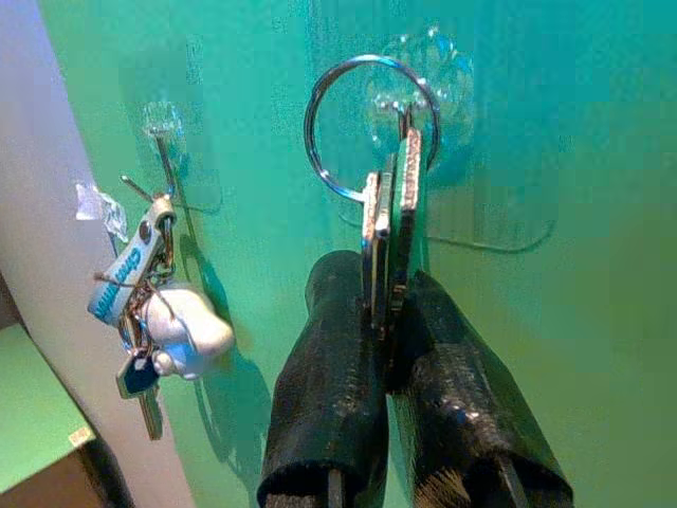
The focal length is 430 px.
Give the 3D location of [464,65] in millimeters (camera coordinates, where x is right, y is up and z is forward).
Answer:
(24, 35, 82)

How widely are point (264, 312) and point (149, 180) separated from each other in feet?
0.253

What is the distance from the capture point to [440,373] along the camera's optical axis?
0.065 m

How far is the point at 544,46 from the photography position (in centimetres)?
7.2

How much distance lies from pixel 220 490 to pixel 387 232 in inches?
10.14

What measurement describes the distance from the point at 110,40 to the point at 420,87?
0.445 ft

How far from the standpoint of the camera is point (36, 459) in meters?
0.587

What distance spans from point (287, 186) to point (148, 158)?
0.080 m

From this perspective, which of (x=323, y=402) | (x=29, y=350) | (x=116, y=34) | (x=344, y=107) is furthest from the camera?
(x=29, y=350)

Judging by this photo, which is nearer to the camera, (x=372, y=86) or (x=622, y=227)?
(x=622, y=227)

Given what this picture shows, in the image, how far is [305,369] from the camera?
6.5 centimetres

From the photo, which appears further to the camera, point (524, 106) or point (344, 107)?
point (344, 107)

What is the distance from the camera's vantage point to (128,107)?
6.64 inches

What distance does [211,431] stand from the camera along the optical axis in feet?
0.774

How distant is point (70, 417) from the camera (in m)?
0.656

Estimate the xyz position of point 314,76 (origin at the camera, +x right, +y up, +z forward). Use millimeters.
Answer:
(-6, 42, 104)

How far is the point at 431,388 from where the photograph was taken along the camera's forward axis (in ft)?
0.208
